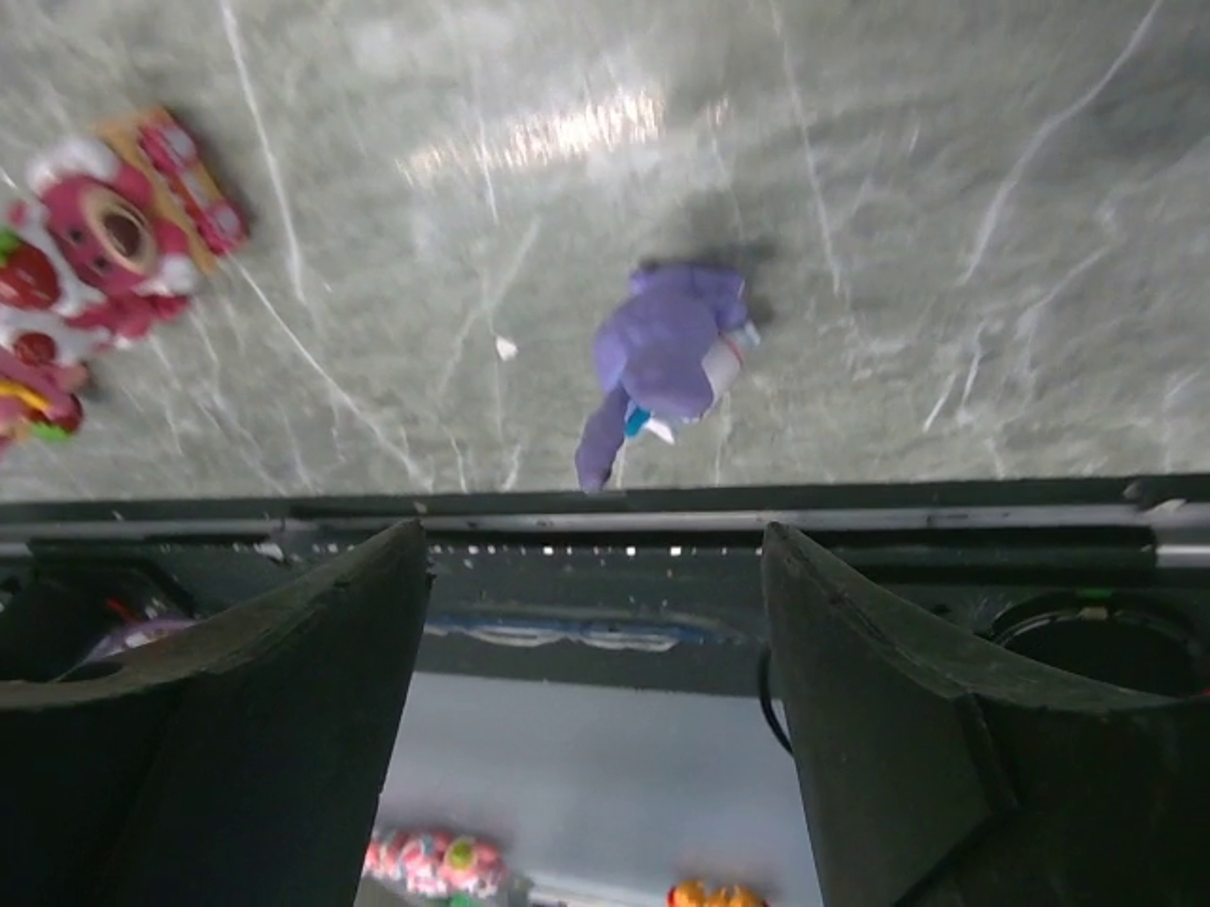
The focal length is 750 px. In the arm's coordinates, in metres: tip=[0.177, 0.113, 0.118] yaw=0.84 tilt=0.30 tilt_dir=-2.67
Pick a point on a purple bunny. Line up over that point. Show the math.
Purple bunny: pixel (653, 344)
Where the gripper would land: (648, 407)
Gap right in the picture ≈ -0.002 m
Gap up in the picture ≈ 0.009 m
Picture right, in the arm's axes = (cos(yaw), sin(yaw)) = (cos(0.84), sin(0.84)) = (0.667, 0.745)
Picture up, in the arm's axes = (-sin(yaw), cos(yaw)) = (-0.745, 0.667)
Move = gap right × picture right + gap up × picture up = -0.002 × (0.667, 0.745) + 0.009 × (-0.745, 0.667) = (-0.008, 0.005) m
Goal = tip + move = (0.177, 0.113) + (-0.008, 0.005) = (0.169, 0.118) m
Distance to move = √((-0.008)² + 0.005²) = 0.009 m
Lined up before moving (within 0.02 m)? 0.009 < 0.02, so yes
